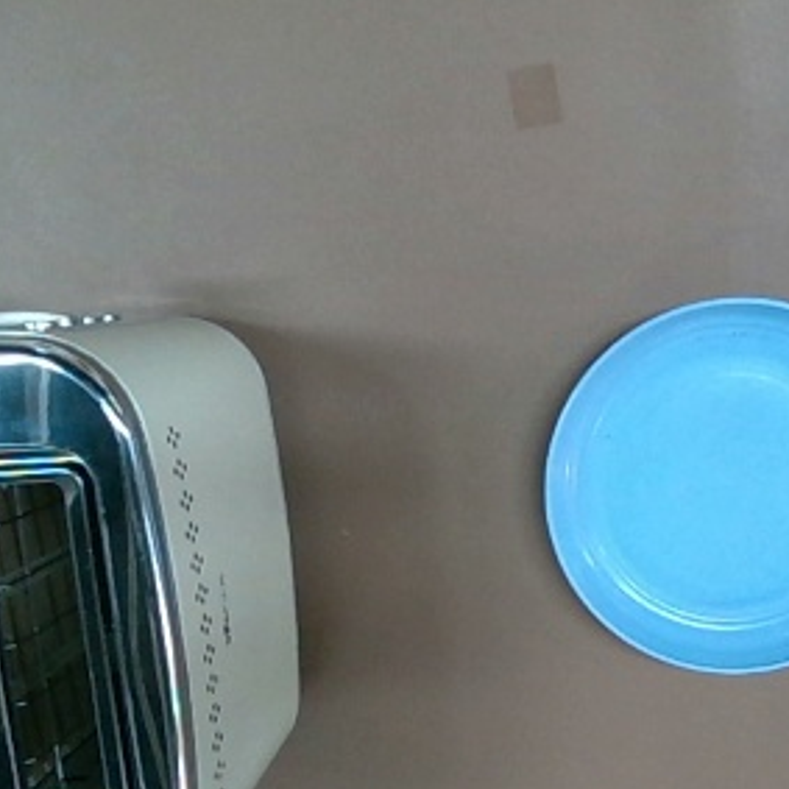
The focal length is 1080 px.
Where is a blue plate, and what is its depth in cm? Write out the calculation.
Position in the image: (734, 486)
Endpoints: (738, 299), (738, 673)
Span in the image = 673 - 299 = 374 px
Physical span ≈ 19.9 cm
Depth = focal length * physical span / span in the image = 1080 * 19.9 / 374 = 57.5 cm
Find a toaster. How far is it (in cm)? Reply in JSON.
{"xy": [216, 547], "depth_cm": 46.8}
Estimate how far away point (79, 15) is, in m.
0.55
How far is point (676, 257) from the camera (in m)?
0.56
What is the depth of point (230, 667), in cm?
47.6
